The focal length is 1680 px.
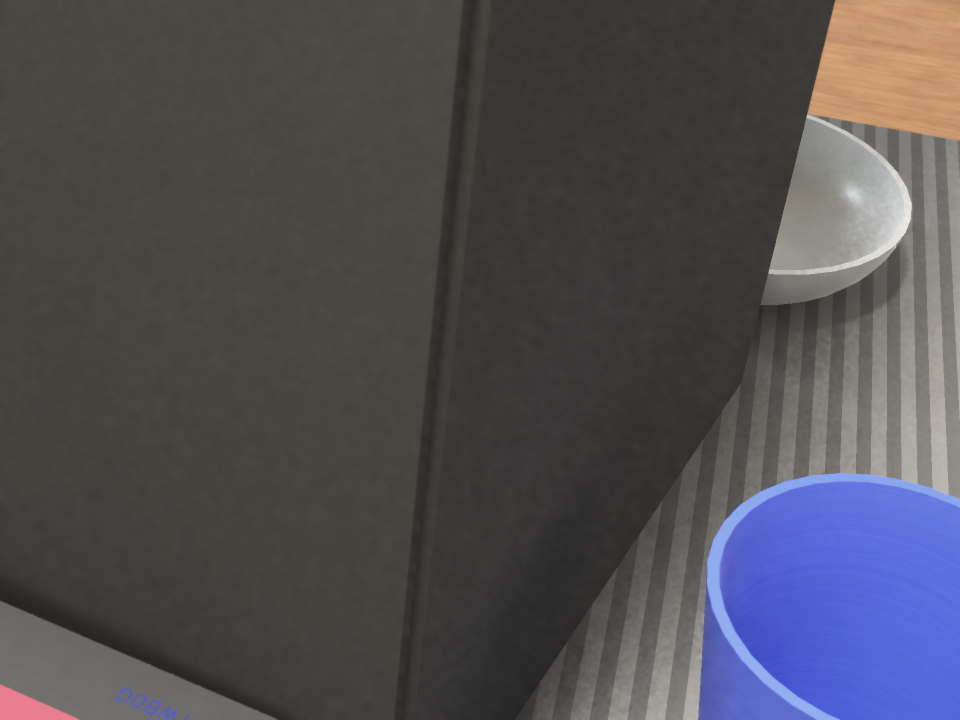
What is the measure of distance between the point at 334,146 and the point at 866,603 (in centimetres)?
22.3

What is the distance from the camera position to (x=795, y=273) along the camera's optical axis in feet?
2.053

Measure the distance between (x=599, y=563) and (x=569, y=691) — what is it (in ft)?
0.136

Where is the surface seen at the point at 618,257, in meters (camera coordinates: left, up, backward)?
(-0.034, 0.025, -0.414)

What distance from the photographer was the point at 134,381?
0.376 metres

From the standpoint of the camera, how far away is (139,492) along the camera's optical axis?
39.6cm

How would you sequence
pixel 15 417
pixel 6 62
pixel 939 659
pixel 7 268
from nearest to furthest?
1. pixel 6 62
2. pixel 7 268
3. pixel 15 417
4. pixel 939 659

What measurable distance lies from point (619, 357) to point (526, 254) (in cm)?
10.8

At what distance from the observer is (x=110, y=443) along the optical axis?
0.392 meters

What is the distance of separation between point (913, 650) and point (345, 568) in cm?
17.2

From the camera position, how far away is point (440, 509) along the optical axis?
1.177 ft

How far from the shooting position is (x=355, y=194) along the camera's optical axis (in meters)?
0.315

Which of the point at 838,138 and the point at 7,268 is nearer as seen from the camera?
the point at 7,268

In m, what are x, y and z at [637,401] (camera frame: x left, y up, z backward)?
(-0.046, -0.012, -0.488)

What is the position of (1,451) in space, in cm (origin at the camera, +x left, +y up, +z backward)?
(11.8, -2.3, -41.4)

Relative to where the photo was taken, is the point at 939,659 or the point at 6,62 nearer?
the point at 6,62

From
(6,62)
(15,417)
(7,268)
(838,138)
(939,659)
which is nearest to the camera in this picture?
(6,62)

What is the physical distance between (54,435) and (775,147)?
251 mm

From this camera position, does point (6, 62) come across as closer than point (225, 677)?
Yes

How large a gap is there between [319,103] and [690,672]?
0.883 ft

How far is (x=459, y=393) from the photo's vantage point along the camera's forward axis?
1.123 ft

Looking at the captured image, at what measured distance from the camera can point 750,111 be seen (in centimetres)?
48.5

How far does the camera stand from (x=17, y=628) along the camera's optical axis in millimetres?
428
